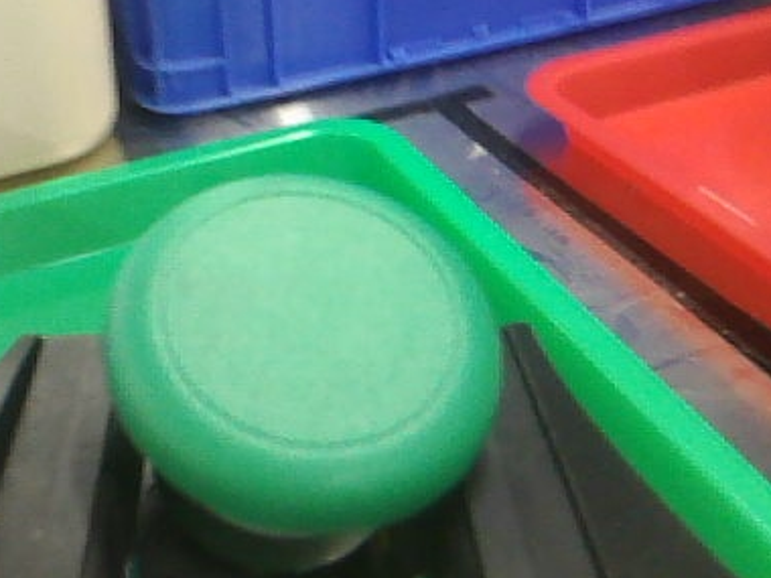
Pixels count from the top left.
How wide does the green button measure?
About 3.6 centimeters, judging by the image.
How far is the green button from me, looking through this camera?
Around 9.0 centimeters.
